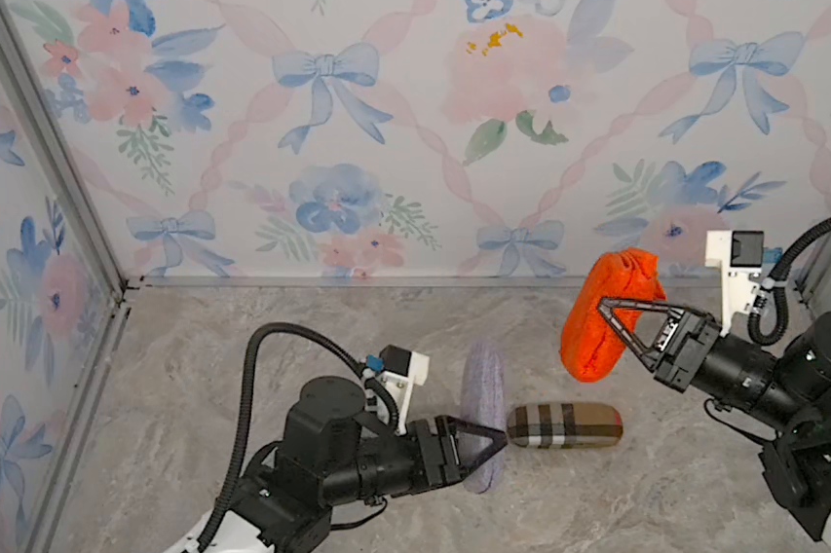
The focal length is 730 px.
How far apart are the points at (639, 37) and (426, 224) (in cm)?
41.5
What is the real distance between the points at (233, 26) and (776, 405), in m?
0.785
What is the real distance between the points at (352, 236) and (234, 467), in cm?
70.1
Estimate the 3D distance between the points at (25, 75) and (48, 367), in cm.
40.6
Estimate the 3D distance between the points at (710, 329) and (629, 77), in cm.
53.3
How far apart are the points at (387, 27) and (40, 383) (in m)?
0.705
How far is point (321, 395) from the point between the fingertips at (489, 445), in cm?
21.2
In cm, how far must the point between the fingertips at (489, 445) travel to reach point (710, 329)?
25.4
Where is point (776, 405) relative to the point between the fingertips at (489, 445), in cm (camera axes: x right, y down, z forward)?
22.8, -5.1, -14.1
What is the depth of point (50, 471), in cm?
105.8
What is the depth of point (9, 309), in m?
0.975
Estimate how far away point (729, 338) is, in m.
0.630
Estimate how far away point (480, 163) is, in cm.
109.7
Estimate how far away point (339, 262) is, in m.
1.244
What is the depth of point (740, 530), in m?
0.958
